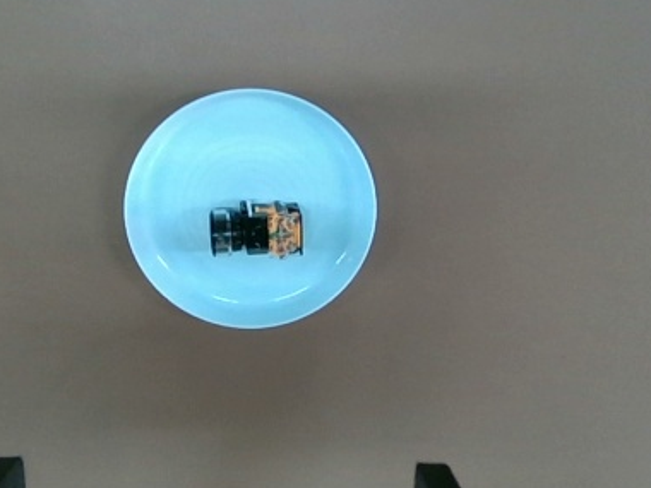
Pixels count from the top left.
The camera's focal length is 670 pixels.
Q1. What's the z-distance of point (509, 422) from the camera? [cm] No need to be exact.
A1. roughly 60 cm

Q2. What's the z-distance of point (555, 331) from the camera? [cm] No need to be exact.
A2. roughly 57 cm

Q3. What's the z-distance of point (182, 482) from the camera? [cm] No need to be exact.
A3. roughly 58 cm

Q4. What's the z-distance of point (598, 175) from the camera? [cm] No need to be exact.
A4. roughly 52 cm

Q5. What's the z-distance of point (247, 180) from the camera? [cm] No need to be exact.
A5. roughly 49 cm

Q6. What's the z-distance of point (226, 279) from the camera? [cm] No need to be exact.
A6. roughly 52 cm

